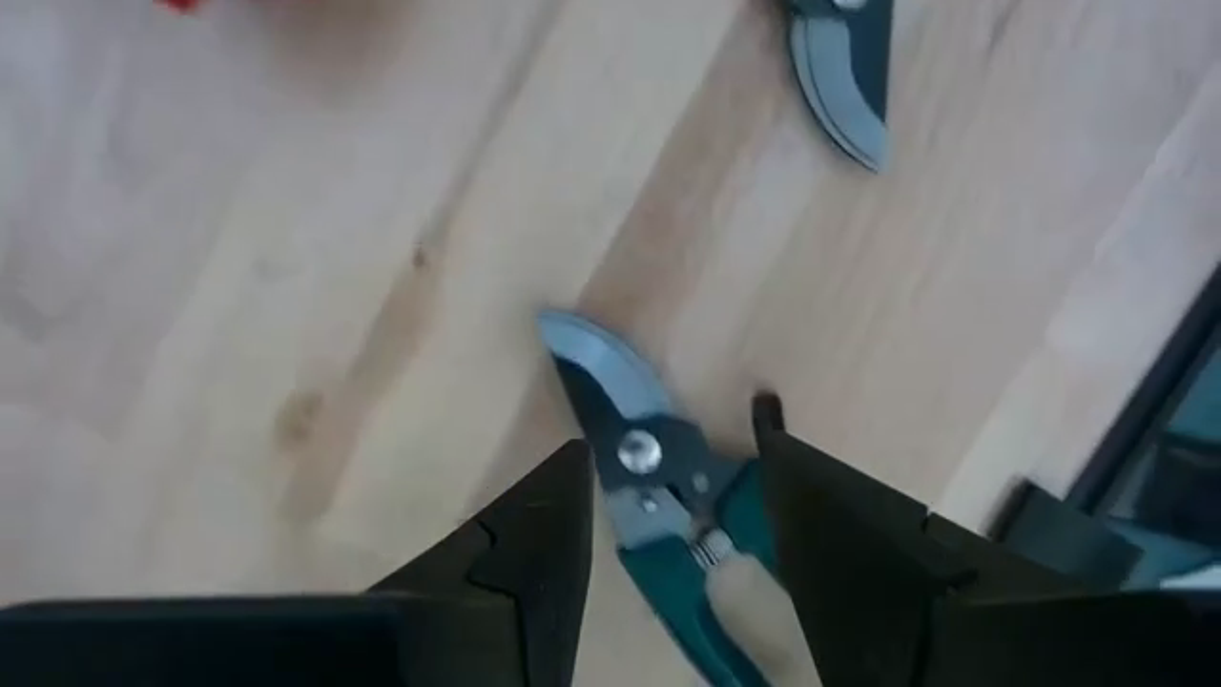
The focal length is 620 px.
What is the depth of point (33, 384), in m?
0.164
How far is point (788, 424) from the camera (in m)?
0.201
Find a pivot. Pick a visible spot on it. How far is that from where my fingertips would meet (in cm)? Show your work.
Where the fingertips would meet: at (672, 457), depth ≈ 11.0 cm
Pivot: at (640, 455), depth ≈ 18.1 cm
Forward = object depth − fingertip depth = 18.1 − 11.0 = 7.1 cm
Right of the fingertips ≈ -0.3 cm
Down from the fingertips ≈ 1.2 cm
Total distance = √(forward² + right² + down²) = √(7.1² + (-0.3)² + 1.2²) = 7.2 cm
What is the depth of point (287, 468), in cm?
17.9
